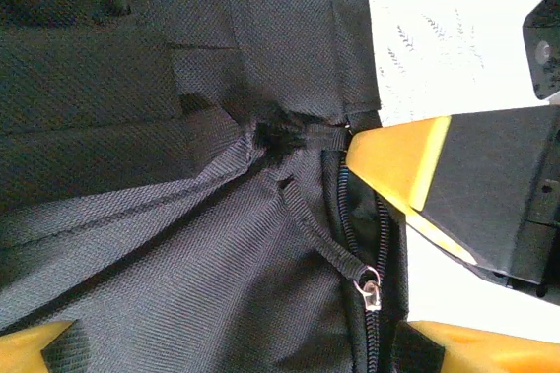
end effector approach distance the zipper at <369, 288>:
0.059 m
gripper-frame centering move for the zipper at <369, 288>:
0.049 m to the right; 0.034 m down
